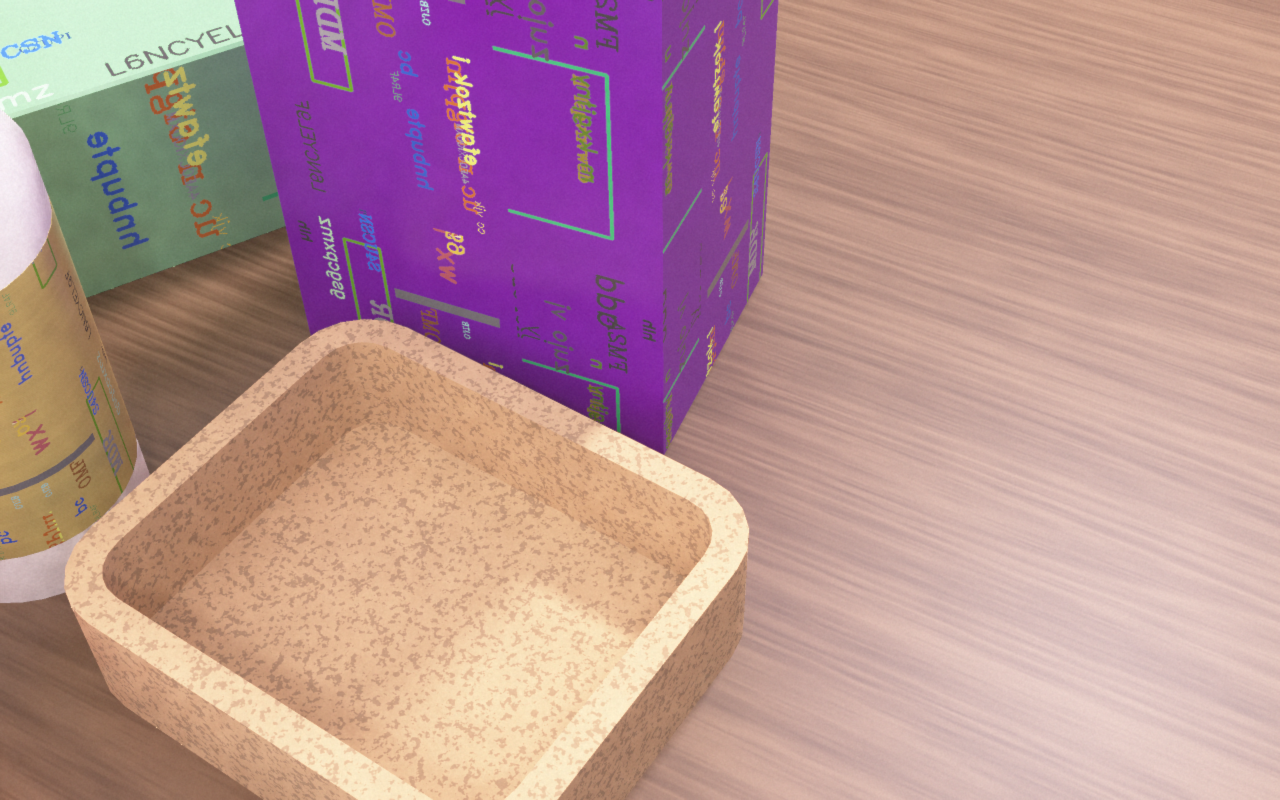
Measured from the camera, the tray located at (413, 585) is 34.6 cm away.
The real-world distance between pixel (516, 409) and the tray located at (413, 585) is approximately 4.4 cm.
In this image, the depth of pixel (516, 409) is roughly 34.4 cm.
